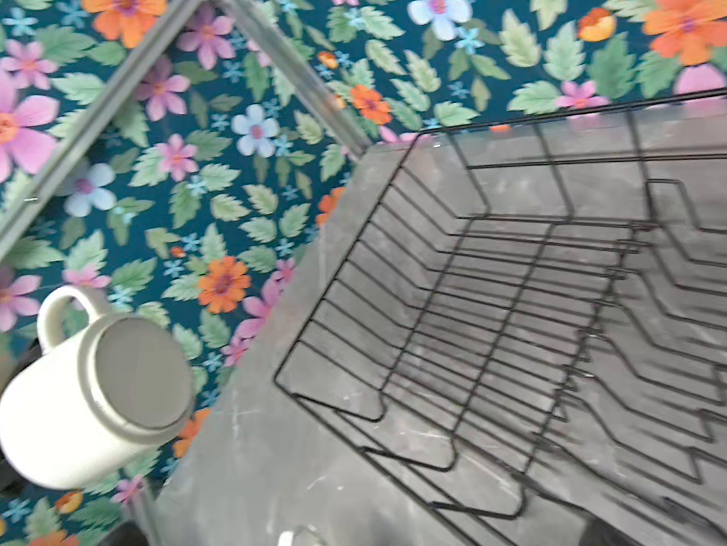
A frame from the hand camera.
Prompt: Using top-left origin pixel coordinates, which of the white mug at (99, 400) or the handle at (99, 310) has the maximum vertical coordinate?
Response: the white mug

Prompt: Using the usual image convention with the origin at the top-left corner, which has a smaller row index: the white mug or the handle?
Response: the handle

Prompt: If one sentence says the handle is not left of centre and another says the handle is not right of centre, which sentence is correct, the first or the second?
Response: the second

Prompt: In a left-right flipped copy of this image, is the white mug to the right or left of the gripper?
Response: right

